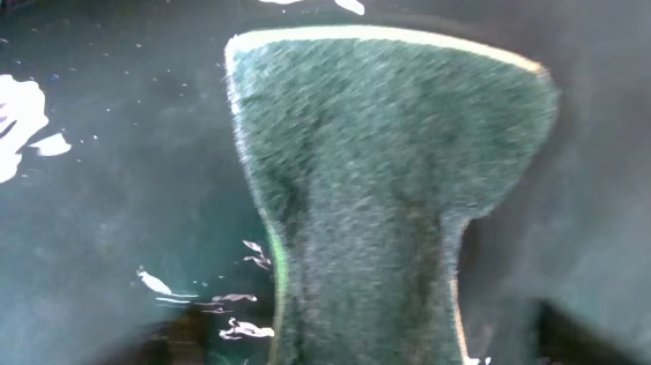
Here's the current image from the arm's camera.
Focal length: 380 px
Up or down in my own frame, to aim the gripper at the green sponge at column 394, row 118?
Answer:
up
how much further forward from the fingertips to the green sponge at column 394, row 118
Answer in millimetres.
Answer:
6 millimetres
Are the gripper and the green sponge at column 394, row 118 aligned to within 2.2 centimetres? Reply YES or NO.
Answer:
NO
